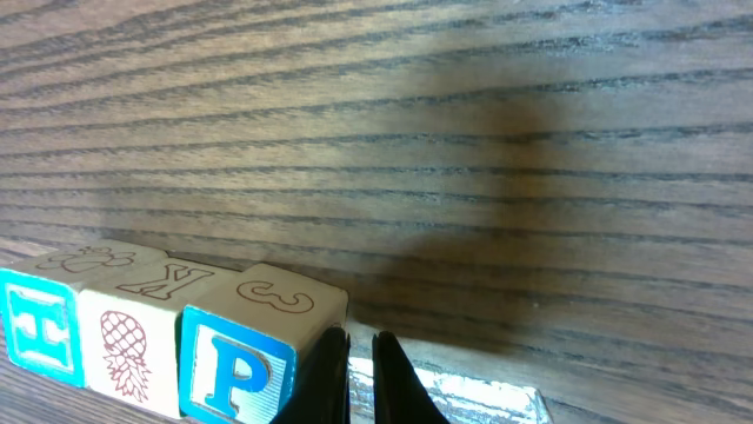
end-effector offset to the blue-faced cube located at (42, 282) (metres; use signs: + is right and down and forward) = -0.087, -0.013, +0.010
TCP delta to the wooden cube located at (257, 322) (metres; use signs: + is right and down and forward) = -0.026, -0.012, -0.004
